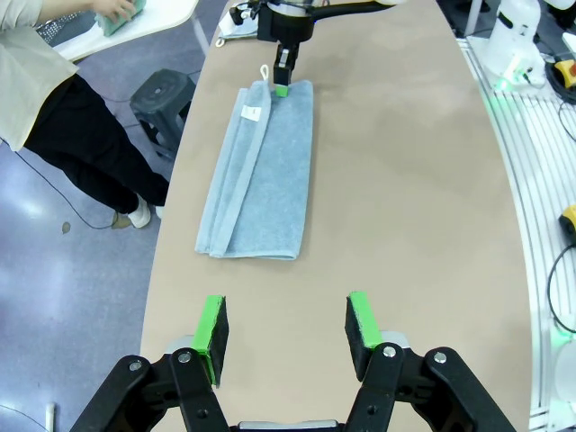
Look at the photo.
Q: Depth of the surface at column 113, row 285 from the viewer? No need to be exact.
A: Seen from the camera, the surface at column 113, row 285 lies at a depth of 149cm.
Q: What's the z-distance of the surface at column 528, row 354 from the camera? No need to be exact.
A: The surface at column 528, row 354 appears at a camera distance of 36cm.
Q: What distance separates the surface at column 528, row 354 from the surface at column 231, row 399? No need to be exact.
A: From the surface at column 528, row 354 to the surface at column 231, row 399 it is 44cm.
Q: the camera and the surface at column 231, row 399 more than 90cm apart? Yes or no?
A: no
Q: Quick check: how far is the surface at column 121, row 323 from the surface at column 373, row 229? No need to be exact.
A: The straight-line distance between the surface at column 121, row 323 and the surface at column 373, row 229 is 141cm.
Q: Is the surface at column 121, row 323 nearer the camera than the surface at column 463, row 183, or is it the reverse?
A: Out of the surface at column 121, row 323 and the surface at column 463, row 183, closest to the camera is the surface at column 463, row 183.
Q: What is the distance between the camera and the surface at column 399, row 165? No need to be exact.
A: Looking through the camera, the surface at column 399, row 165 is about 50cm away.
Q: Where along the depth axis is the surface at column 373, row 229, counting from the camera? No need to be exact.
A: Measured from the camera, the surface at column 373, row 229 is 47cm away.
